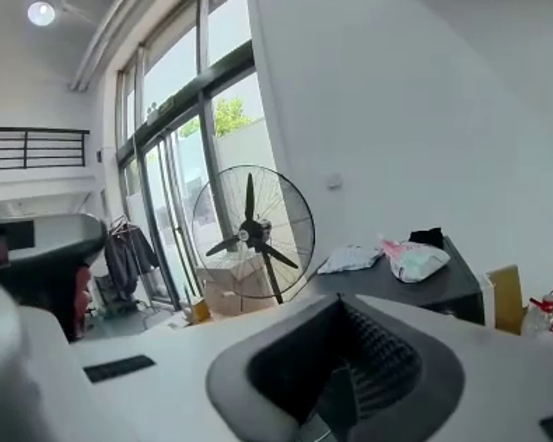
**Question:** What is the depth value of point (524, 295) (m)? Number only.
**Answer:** 0.86

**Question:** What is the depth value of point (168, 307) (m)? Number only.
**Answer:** 4.10

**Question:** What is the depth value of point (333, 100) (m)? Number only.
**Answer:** 1.36

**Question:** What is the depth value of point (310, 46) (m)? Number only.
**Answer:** 1.35

